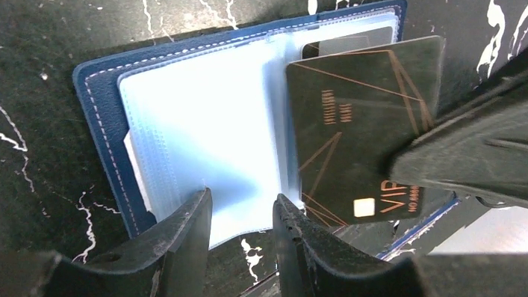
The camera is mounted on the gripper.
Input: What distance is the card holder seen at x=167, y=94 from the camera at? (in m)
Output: The card holder seen at x=167, y=94 sits about 0.117 m away.
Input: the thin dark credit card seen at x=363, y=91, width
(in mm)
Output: It measures about 53 mm.
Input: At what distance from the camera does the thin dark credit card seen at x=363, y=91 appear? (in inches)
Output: That's 4.6 in.
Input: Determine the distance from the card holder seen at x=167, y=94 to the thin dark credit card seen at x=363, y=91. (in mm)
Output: My estimate is 71 mm.
